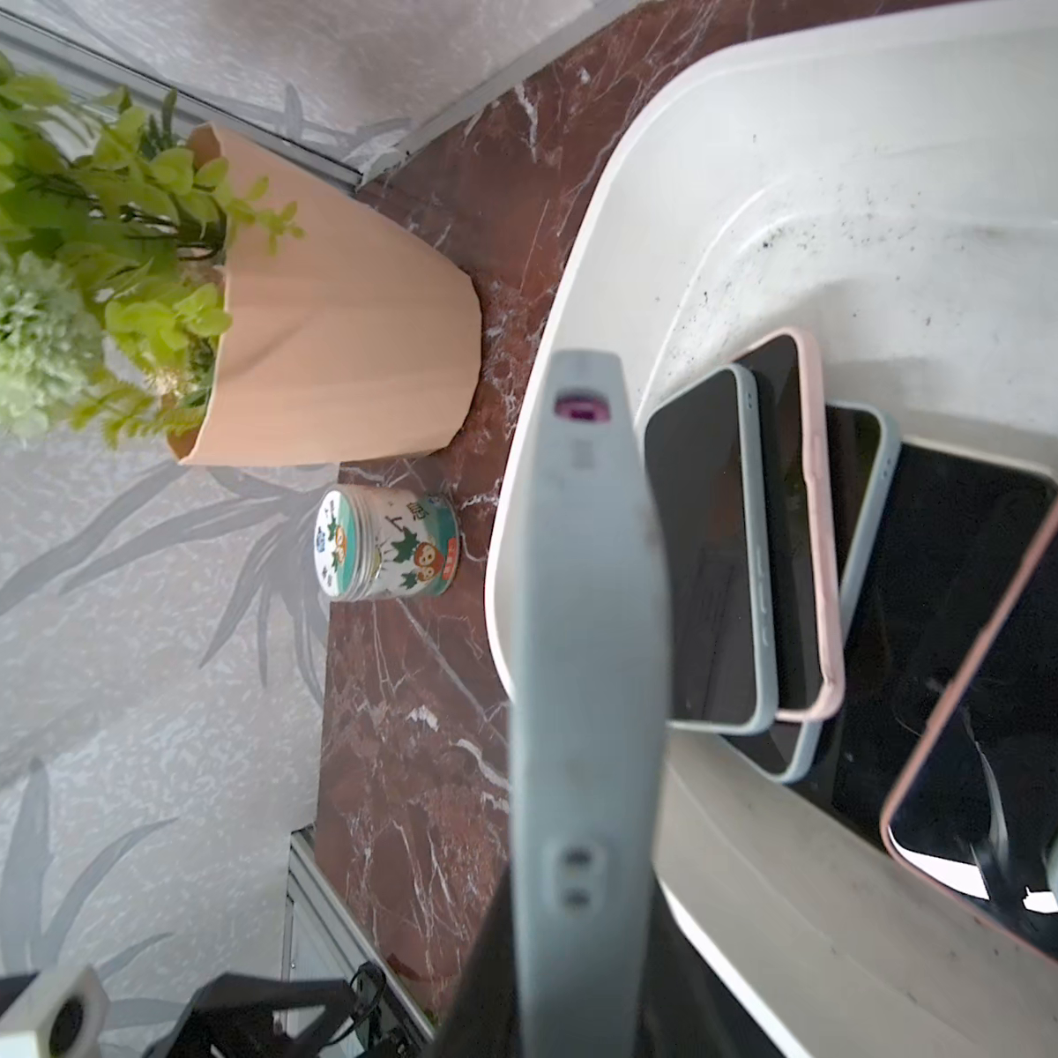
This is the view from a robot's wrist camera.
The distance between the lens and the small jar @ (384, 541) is forty-four centimetres.
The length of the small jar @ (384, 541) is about eleven centimetres.
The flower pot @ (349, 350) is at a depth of thirty-seven centimetres.
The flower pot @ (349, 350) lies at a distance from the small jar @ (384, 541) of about thirteen centimetres.
